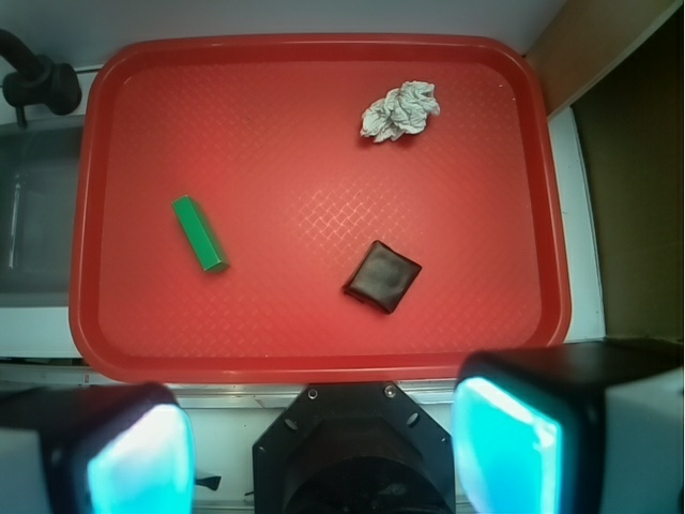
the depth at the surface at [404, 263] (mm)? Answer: 275 mm
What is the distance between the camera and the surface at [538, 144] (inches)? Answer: 11.8 in
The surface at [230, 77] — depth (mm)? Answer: 311 mm
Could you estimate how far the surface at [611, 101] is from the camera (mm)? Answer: 282 mm
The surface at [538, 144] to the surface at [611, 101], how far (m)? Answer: 0.074 m
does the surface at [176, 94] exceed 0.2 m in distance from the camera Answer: yes
